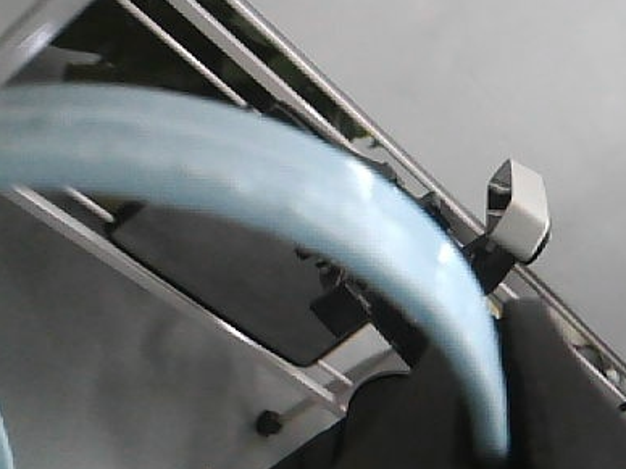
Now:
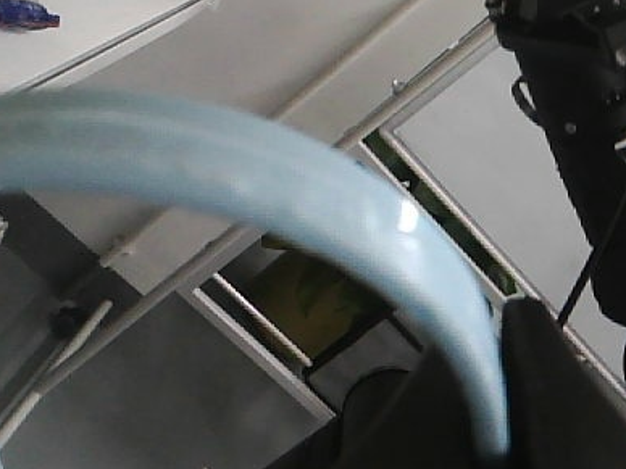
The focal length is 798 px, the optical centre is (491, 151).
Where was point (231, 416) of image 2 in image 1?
[50, 280]
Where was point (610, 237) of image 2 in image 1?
moved
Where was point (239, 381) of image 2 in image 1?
[58, 243]
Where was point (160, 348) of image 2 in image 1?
out of view
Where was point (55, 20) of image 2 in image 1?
out of view
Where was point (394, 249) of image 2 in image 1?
moved
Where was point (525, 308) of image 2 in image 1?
on the gripper
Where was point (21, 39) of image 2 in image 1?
out of view
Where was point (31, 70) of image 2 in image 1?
out of view
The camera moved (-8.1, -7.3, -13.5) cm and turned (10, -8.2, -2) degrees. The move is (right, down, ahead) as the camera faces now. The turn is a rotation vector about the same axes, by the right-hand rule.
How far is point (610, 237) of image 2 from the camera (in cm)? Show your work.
Same point in image 1: it moved, so can't triangulate
Depth ≈ 40.1 cm
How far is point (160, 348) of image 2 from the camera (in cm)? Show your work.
Same point in image 1: out of view, so can't triangulate
Depth ≈ 172.7 cm
